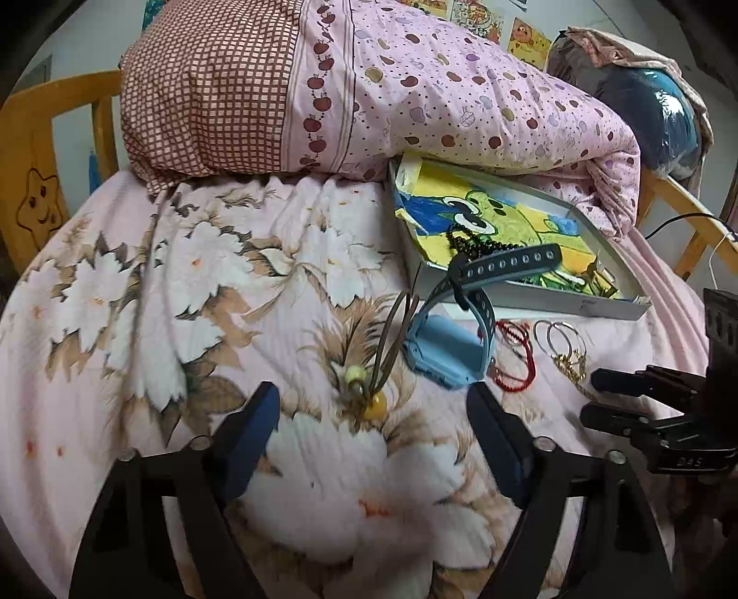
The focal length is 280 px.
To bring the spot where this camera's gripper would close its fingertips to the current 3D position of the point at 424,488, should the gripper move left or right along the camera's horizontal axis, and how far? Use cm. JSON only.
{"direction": "right", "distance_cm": 2.7}

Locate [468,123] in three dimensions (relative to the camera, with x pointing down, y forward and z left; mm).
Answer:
(-223, 269, -117)

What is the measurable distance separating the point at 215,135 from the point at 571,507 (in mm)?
449

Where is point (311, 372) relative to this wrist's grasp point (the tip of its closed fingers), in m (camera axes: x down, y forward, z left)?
(-0.001, 0.020, 0.032)

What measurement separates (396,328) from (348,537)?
132 mm

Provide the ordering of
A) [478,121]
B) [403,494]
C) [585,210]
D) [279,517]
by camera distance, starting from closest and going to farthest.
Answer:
[279,517], [403,494], [478,121], [585,210]

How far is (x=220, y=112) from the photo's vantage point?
216mm

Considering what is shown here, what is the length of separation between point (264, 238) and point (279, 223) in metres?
0.027

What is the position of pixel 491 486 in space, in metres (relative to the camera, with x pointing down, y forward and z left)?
(0.094, 0.120, -0.065)

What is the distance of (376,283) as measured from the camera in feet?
0.711

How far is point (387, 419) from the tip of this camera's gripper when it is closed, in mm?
29

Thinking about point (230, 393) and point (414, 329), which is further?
point (414, 329)

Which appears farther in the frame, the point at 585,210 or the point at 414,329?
the point at 585,210

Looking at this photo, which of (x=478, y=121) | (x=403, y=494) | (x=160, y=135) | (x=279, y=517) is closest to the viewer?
(x=279, y=517)

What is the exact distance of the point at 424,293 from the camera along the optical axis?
210 mm

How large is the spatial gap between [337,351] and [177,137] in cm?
29.7

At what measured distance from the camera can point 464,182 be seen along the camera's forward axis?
0.376m

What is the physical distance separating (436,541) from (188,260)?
0.834ft

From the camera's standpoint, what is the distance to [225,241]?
0.221 m

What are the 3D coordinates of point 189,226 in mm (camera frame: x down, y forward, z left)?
(-84, 229, 178)

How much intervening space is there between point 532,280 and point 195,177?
0.422 metres

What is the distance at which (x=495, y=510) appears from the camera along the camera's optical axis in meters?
0.109

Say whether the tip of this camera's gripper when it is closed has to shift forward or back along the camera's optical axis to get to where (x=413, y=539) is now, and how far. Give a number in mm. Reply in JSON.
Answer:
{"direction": "back", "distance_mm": 33}

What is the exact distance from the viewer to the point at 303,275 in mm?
186

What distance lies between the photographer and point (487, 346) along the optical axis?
0.471 ft

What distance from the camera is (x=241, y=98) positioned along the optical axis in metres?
0.211

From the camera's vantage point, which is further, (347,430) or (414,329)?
(414,329)
